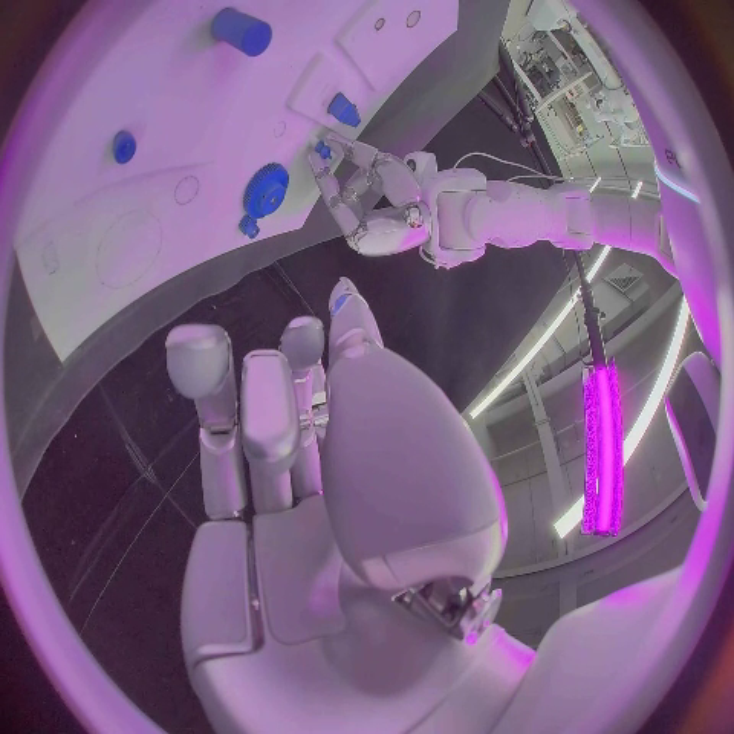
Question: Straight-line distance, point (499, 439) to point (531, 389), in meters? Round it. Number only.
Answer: 0.83

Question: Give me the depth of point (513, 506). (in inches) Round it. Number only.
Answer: 80

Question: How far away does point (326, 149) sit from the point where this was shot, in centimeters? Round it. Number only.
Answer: 20

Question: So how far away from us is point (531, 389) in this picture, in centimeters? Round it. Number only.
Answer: 209

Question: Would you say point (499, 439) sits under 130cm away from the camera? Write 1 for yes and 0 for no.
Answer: 0

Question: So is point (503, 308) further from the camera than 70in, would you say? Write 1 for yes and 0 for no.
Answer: 0

